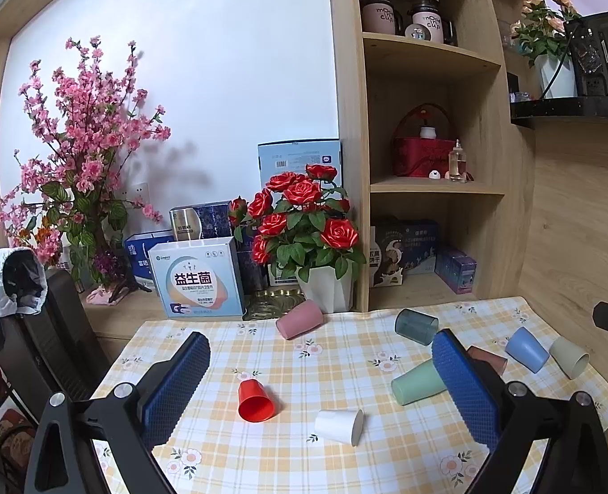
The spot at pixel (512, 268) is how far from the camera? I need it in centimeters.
68 centimetres
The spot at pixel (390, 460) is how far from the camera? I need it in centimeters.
32 centimetres
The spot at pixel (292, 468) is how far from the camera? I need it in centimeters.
33 centimetres
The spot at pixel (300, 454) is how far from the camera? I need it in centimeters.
35 centimetres
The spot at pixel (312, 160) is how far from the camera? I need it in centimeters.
87 centimetres
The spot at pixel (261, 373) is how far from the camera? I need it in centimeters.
54 centimetres
